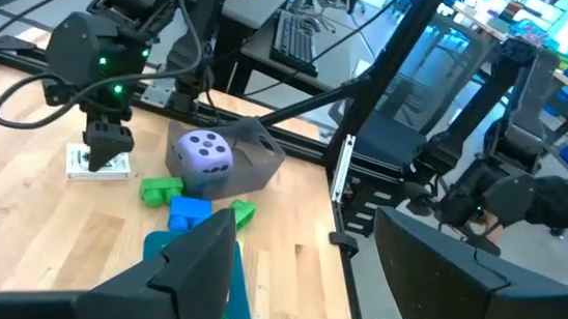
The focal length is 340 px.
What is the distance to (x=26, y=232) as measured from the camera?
0.42 m

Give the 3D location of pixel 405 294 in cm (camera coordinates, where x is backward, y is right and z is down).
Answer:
(-8.7, 3.1, 3.5)

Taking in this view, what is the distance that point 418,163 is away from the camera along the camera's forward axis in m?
0.84

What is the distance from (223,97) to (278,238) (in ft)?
1.39

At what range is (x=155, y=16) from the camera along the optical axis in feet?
1.37

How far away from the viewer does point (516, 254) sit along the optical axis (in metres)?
2.42

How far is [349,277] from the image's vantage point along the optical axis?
584mm

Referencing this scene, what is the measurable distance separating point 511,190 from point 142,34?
1.794ft

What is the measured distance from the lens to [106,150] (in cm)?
46.0

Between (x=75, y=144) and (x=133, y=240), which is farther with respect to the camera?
(x=75, y=144)

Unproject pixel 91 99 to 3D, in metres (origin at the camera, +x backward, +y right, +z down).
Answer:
(-0.424, -0.249, -0.077)

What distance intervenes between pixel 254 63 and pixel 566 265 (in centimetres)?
291.0

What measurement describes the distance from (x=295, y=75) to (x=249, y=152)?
1.350ft

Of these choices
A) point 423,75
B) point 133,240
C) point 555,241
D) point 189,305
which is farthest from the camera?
point 555,241

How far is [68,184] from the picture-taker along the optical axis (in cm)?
49.8

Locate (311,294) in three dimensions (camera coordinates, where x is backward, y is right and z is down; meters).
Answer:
(-0.525, 0.043, 0.211)

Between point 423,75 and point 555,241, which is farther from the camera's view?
point 555,241

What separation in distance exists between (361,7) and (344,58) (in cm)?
296.6

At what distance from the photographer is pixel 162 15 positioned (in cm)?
42.4

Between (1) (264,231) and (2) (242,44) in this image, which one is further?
(2) (242,44)

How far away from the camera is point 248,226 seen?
22.76 inches

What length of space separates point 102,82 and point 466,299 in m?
0.43

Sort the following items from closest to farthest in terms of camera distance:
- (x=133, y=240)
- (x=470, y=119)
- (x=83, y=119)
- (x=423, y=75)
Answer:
(x=133, y=240) → (x=83, y=119) → (x=470, y=119) → (x=423, y=75)
